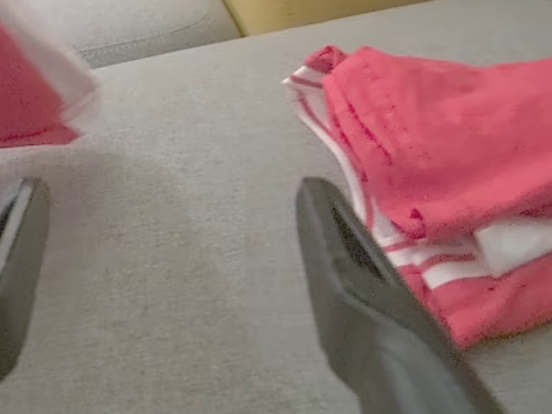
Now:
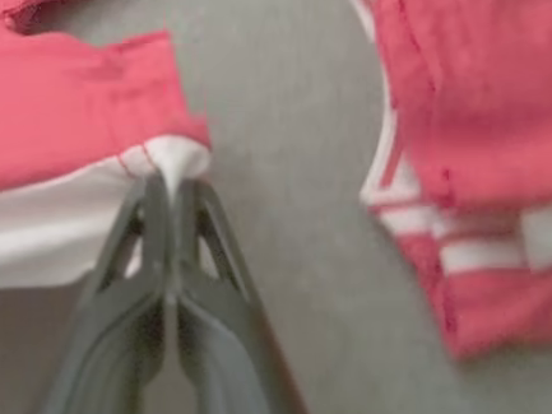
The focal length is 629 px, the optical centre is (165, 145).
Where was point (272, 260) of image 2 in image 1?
[291, 309]
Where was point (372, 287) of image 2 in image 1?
hidden
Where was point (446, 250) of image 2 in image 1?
[427, 273]
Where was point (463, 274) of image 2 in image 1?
[444, 287]
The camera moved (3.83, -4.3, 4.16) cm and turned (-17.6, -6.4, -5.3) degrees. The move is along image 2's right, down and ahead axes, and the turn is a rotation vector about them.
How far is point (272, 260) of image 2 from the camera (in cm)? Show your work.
In image 1: (291, 309)
Lens distortion: small
With the camera's turn undone = (291, 309) rotated by (17.6, 6.4, 5.3) degrees = (354, 128)
Disparity in y = 128 - 260 = -132 px
Pixels from centre = 128 - 145 = -17 px
Depth = (focal length * move down - pixels from centre * move ahead) / disparity = (629 * (-4.3) - (-17) * 4.16) / (-132) = (-2704.7 - (-70.72)) / (-132) = -2633.98 / (-132) = 20.0 cm
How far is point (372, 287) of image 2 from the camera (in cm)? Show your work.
In image 1: hidden, so can't triangulate
Estimated depth: about 18.9 cm
